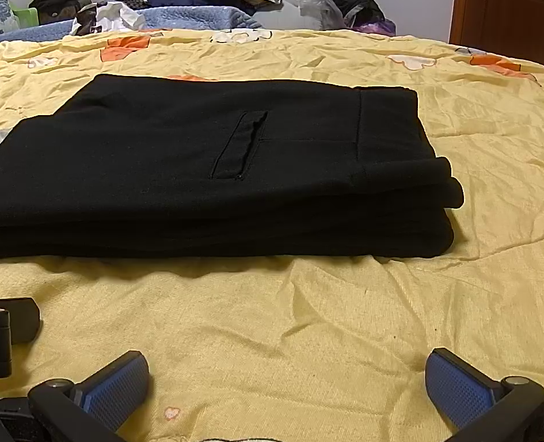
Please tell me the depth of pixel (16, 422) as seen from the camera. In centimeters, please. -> 7.5 cm
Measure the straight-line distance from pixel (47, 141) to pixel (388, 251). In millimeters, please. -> 215 mm
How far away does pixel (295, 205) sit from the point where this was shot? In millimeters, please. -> 180 mm
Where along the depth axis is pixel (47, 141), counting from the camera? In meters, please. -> 0.248 m
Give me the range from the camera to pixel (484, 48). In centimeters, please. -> 211.3 cm
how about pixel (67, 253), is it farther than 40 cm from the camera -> Nope
